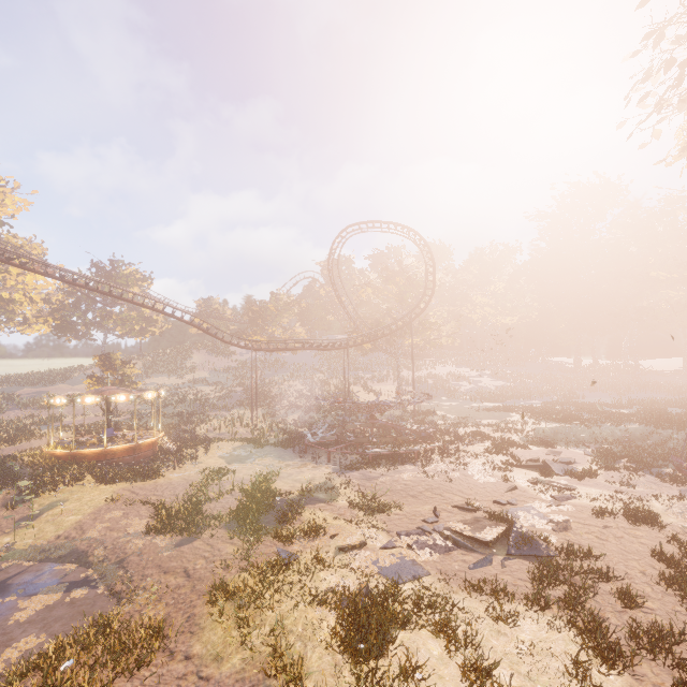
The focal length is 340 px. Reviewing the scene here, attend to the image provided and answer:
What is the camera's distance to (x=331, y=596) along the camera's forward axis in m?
10.1

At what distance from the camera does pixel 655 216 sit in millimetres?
61344

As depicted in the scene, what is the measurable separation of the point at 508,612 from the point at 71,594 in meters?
13.7

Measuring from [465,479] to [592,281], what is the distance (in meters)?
64.3

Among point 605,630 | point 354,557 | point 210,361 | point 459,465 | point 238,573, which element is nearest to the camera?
point 605,630

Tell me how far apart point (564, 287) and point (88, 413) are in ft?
271

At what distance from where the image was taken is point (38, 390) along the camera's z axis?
51.6m

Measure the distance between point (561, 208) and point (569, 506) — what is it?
74182 millimetres

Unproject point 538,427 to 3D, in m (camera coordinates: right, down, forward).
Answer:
(17.38, 7.52, 30.64)

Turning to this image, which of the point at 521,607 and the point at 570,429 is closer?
the point at 521,607

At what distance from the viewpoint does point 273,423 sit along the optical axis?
3697cm

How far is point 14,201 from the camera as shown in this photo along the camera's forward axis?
4809 cm

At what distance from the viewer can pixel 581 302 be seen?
69812 millimetres

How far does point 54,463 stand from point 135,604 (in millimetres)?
19294

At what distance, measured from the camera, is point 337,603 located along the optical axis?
948 centimetres

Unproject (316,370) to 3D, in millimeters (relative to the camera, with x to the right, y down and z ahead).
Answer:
(-5498, 5498, 69000)

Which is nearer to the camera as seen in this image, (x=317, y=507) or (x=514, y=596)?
(x=514, y=596)

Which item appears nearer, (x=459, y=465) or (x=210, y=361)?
(x=459, y=465)

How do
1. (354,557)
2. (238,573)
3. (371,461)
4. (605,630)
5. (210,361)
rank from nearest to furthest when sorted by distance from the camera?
(605,630) < (238,573) < (354,557) < (371,461) < (210,361)

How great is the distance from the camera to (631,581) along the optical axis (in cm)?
1081

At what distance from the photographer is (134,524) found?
49.9 feet

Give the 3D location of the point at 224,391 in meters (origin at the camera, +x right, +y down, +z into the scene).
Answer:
(-18.92, 7.62, 54.78)

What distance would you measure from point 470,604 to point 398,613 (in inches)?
92.6
